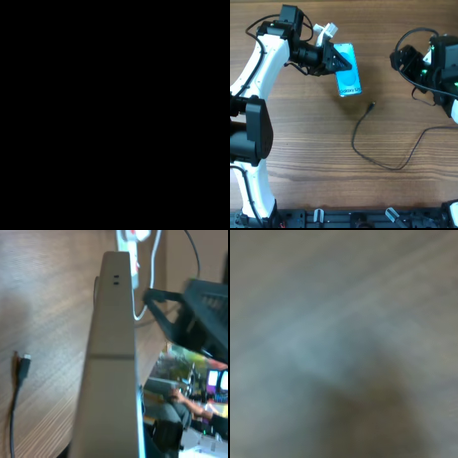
Compute the depth of pixel [448, 385] in camera coordinates. Measure in m.
Estimated at 0.227 m.
What's the depth to pixel [367, 336] (m)?
The depth is 0.264 m.
Does pixel [441, 374] appear deeper in the image than pixel [288, 322]? Write 1 for yes and 0 for no.
0
Let me know the depth of pixel [341, 381]. Measure in m.
0.276 m, roughly.
For this image, determine the depth of pixel [408, 300]. Measure in m.
Estimated at 0.246 m.
What's the range from the camera to pixel [319, 451] (m)?
Roughly 0.287 m.
